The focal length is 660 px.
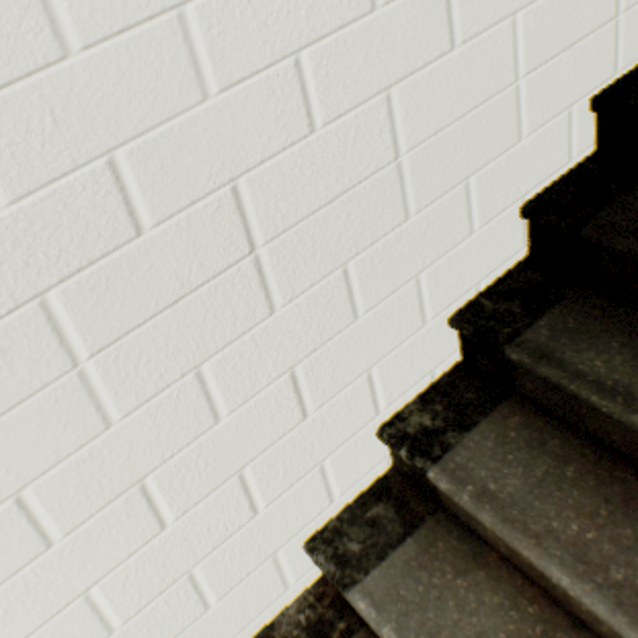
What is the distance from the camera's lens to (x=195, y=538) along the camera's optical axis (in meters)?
1.56

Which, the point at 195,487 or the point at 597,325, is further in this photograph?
the point at 597,325

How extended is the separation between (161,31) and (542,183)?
1232mm

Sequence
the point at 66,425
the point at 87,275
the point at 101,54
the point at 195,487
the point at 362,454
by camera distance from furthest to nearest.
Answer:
the point at 362,454
the point at 195,487
the point at 66,425
the point at 87,275
the point at 101,54

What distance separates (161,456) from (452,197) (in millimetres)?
897

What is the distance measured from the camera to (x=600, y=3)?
5.52 ft

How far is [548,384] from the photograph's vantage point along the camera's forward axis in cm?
174

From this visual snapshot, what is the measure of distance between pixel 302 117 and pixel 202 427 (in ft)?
2.20

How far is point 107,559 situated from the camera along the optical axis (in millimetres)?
1401

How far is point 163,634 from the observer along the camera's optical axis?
5.34ft

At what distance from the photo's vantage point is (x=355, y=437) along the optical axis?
5.90 ft

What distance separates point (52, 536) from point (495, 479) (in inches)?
39.0

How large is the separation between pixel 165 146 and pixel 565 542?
3.81ft

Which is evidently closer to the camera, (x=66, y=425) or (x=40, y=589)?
(x=66, y=425)

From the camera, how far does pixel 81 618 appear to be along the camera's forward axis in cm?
143

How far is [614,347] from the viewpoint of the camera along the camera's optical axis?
1.68m

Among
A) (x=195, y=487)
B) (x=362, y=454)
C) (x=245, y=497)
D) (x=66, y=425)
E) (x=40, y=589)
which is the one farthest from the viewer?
(x=362, y=454)

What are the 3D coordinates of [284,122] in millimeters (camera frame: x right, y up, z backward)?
(-67, 371, -1198)

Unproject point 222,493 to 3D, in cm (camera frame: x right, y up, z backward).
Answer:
(-23, -38, -155)

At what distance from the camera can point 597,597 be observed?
1487 millimetres

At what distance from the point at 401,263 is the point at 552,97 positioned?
1.96 feet

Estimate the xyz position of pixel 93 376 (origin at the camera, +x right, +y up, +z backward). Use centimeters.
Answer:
(-41, -10, -117)
